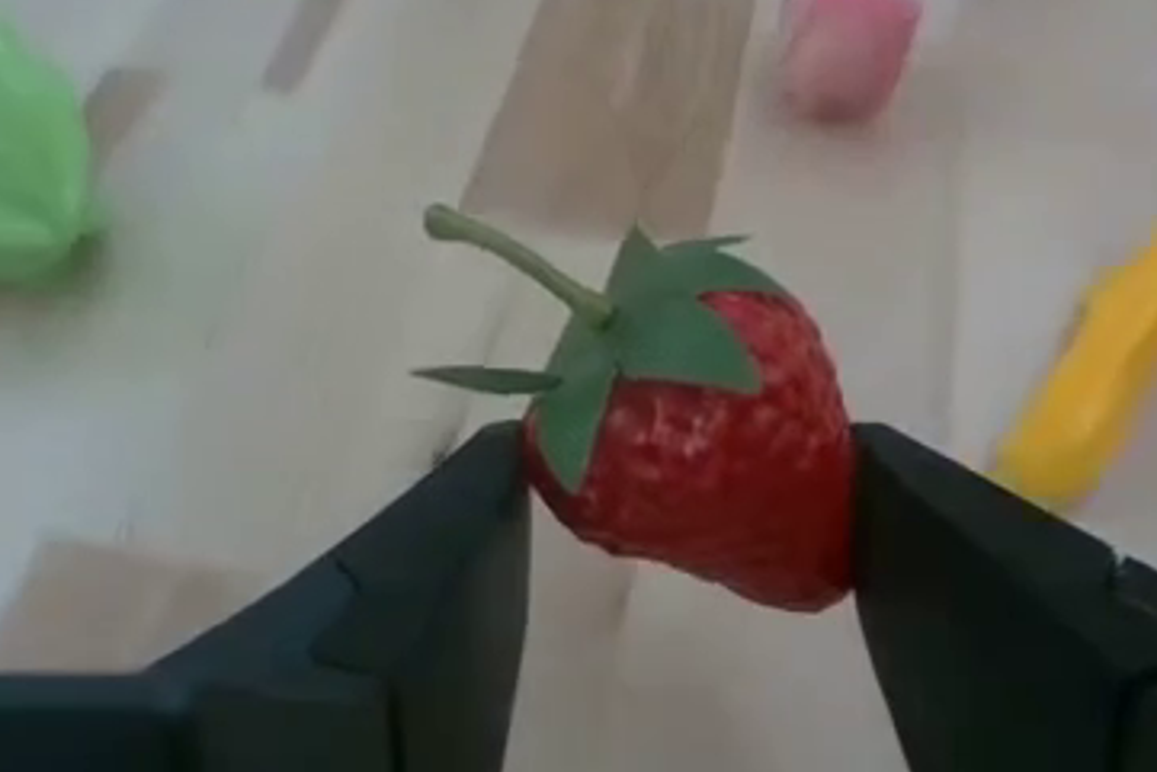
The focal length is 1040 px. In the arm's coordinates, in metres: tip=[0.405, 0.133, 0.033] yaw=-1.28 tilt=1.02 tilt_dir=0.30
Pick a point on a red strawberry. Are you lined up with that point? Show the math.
Red strawberry: pixel (690, 437)
Going straight down, the gripper lands at: (688, 467)
Gap right in the image ≈ -0.001 m
Gap up in the image ≈ -0.006 m (measured in the arm's xy plane; from this camera angle, the point appears above the landing spot)
Image right, in the arm's axes = (cos(yaw), sin(yaw)) = (cos(-1.28), sin(-1.28)) = (0.287, -0.958)
Image up, in the arm's axes = (-sin(yaw), cos(yaw)) = (0.958, 0.287)
Move = gap right × image right + gap up × image up = -0.001 × (0.287, -0.958) + (-0.006) × (0.958, 0.287) = (-0.006, -0.001) m
Target = tip + move = (0.405, 0.133) + (-0.006, -0.001) = (0.399, 0.132) m
Distance to move = √((-0.006)² + (-0.001)²) = 0.006 m
Lined up (within 0.02 m)? 0.006 < 0.02, so yes
